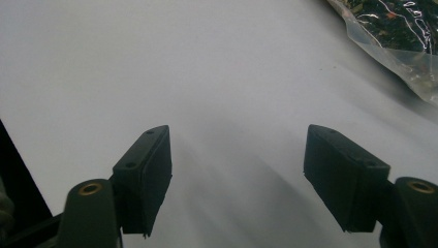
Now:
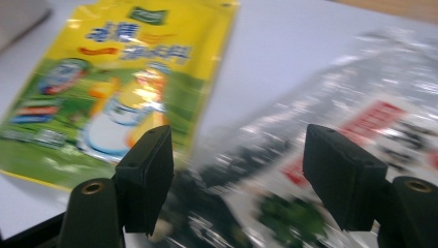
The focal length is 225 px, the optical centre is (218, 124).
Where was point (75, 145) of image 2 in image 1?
out of view
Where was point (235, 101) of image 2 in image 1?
out of view
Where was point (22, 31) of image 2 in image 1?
out of view
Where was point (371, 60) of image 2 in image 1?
out of view
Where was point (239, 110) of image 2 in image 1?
out of view
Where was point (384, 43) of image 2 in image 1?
out of view
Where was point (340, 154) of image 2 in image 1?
on the gripper
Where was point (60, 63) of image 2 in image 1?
out of view
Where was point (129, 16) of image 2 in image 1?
out of view
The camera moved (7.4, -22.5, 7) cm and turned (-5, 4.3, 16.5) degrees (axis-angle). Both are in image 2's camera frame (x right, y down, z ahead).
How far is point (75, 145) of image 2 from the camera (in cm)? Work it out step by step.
In image 1: out of view, so can't triangulate
Estimated depth: about 13.9 cm
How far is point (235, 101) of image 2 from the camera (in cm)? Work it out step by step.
In image 1: out of view, so can't triangulate
Estimated depth: about 16.9 cm
